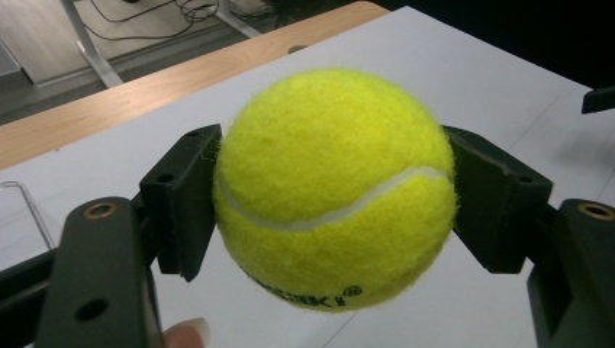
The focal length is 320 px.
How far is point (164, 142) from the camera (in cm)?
32.2
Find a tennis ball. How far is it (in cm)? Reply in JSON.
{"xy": [334, 192], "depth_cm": 5.6}
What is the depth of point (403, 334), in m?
0.22
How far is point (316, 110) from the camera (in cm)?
6.1
